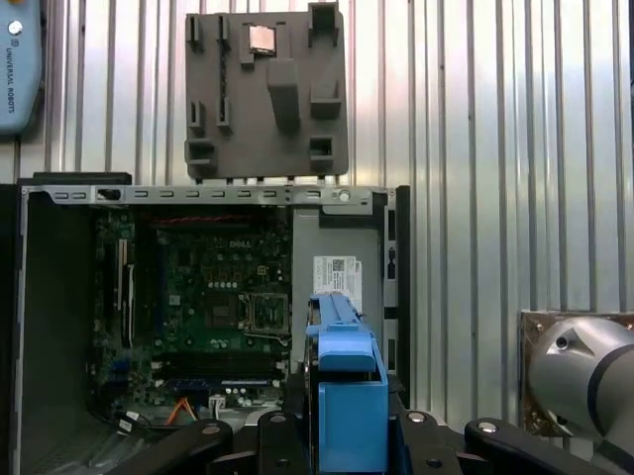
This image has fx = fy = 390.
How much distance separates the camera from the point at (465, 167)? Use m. I'd say 0.52 metres.
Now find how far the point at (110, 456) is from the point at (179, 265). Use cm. I get 21 centimetres.
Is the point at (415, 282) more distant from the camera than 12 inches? Yes.
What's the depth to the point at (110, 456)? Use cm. I'd say 39 centimetres.
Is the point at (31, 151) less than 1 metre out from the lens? Yes.
